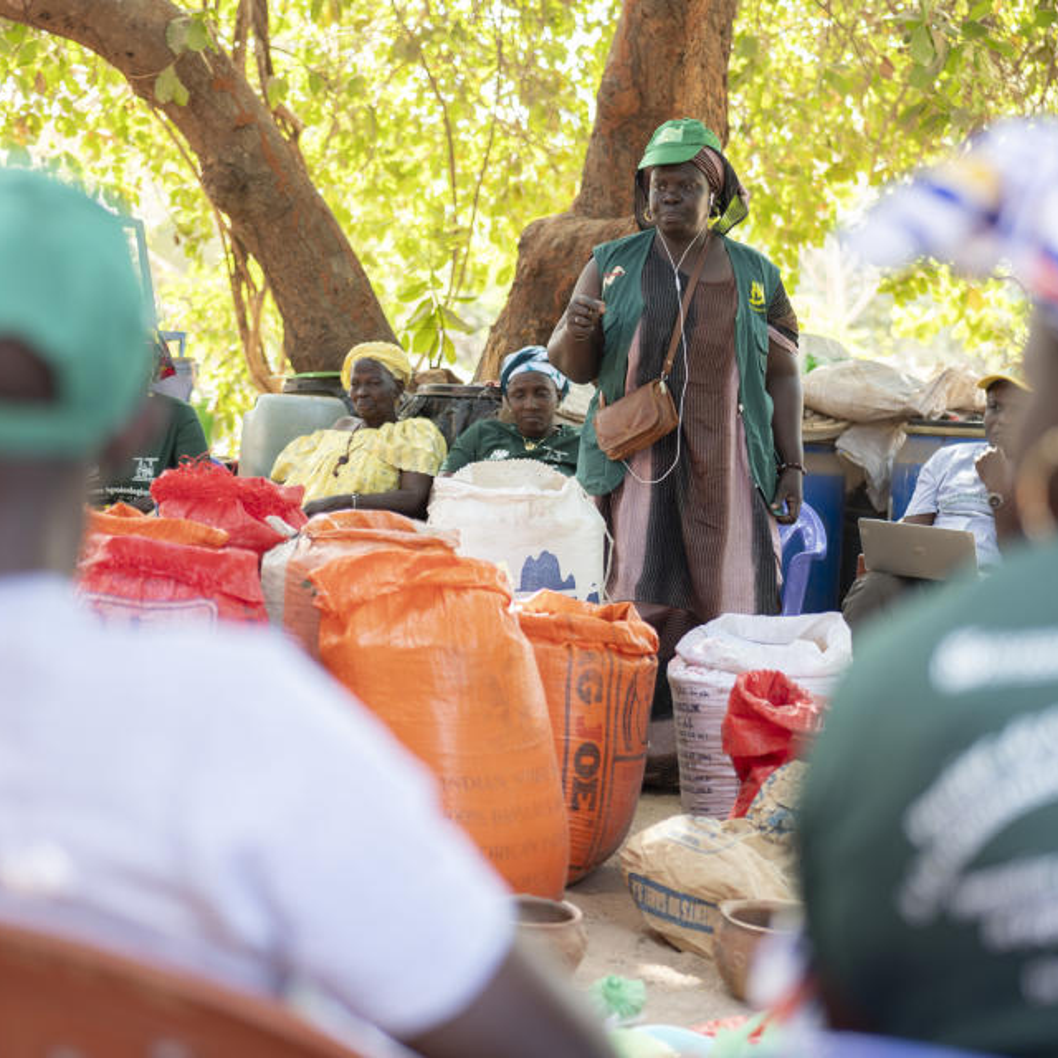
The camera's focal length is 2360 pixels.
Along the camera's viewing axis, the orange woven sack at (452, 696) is 15.4 feet out.
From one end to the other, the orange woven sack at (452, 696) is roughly 2.5 feet.
